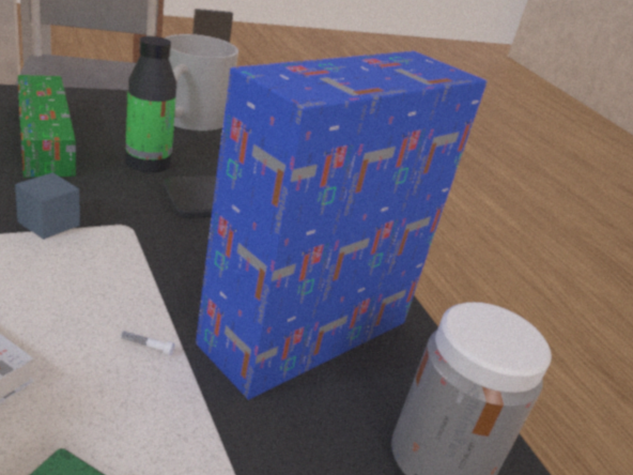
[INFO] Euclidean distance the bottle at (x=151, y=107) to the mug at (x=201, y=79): 13.4 centimetres.
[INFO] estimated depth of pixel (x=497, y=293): 224.2 centimetres.
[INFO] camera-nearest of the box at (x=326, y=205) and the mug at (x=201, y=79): The box.
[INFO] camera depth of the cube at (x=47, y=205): 48.9 centimetres.
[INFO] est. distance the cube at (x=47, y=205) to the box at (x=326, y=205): 26.0 centimetres.
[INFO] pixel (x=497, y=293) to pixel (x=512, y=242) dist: 42.0 centimetres.
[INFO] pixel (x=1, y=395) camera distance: 35.9 centimetres.
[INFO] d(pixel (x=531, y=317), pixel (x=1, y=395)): 202.0 centimetres.
